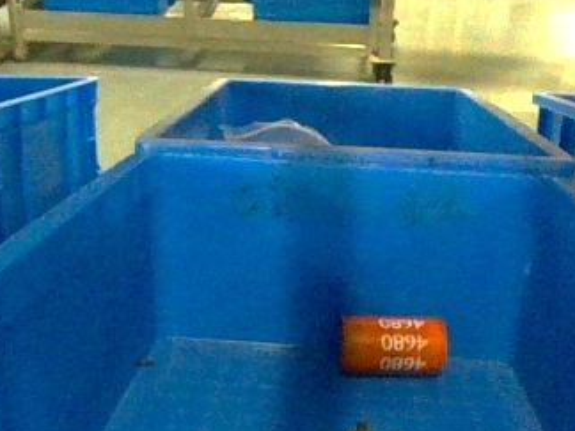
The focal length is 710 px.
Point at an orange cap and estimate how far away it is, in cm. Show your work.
Position in the image: (380, 344)
Edge pixels: (341, 345), (446, 345)
Span in pixels = 446 - 341 = 105 px
Physical span ~ 7.8 cm
Distance = focal length * physical span / span in pixels = 710 * 7.8 / 105 = 52.7 cm
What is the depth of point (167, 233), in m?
0.55
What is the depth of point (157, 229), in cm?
55.3
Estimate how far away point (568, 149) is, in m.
0.85
